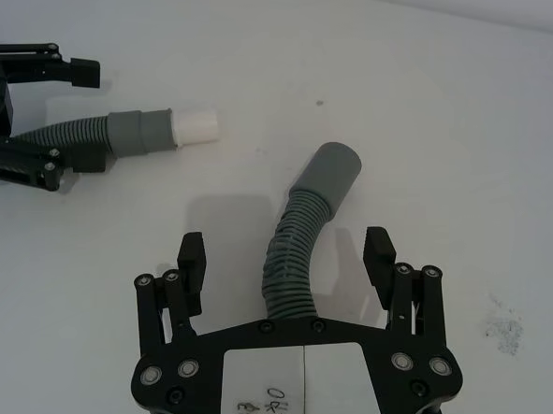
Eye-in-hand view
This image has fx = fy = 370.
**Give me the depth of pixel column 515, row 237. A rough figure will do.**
8 inches

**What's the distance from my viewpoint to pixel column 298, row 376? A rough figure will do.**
4 inches

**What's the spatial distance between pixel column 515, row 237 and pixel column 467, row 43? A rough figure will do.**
7 inches

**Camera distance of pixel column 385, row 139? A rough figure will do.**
9 inches

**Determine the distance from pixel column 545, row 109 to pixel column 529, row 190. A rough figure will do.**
3 inches

